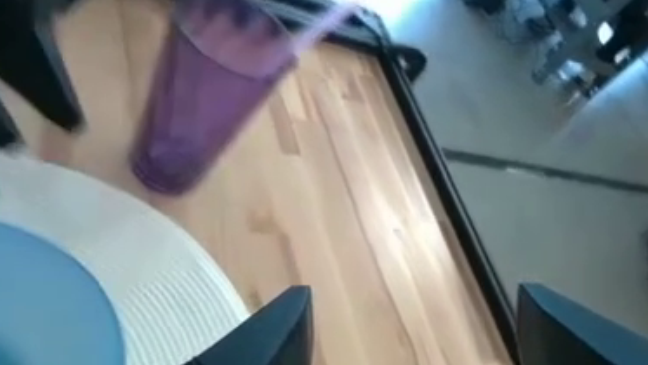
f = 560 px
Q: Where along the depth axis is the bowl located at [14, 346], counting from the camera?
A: 35.4 centimeters
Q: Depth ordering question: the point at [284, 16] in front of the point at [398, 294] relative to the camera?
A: no
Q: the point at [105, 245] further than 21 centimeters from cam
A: yes
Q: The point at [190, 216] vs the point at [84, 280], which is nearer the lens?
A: the point at [84, 280]
